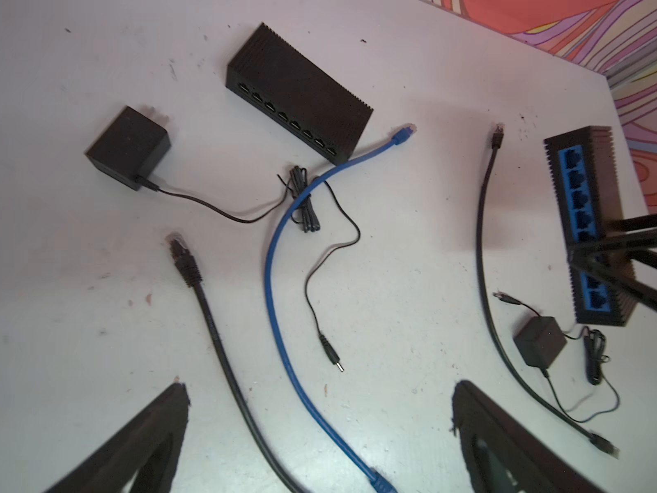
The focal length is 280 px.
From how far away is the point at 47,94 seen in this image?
0.213m

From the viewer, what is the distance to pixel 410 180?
0.335 meters

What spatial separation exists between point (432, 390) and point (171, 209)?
299mm

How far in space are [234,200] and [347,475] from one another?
0.248 metres

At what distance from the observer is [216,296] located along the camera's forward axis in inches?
9.08

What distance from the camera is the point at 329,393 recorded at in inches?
9.83

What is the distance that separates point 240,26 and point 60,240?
0.847 ft

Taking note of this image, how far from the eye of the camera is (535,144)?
44.7 centimetres

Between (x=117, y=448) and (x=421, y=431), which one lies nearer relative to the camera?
(x=117, y=448)

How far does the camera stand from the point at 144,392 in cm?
20.0

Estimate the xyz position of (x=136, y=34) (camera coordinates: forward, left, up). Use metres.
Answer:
(0.249, 0.180, 0.185)

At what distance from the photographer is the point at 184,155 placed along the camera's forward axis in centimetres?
24.4

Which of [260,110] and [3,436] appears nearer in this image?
[3,436]

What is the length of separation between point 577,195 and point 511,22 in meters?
0.466

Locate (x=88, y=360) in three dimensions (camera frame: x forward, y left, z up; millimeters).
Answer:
(192, 171, -76)

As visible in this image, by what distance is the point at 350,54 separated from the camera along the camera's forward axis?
342 mm

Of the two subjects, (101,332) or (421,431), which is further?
(421,431)

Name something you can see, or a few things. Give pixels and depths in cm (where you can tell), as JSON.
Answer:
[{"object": "blue plug", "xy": [403, 134], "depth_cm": 33.1}, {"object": "black cable", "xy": [215, 329]}, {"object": "ports", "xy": [573, 183], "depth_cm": 21.6}, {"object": "blue cable", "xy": [269, 277]}]
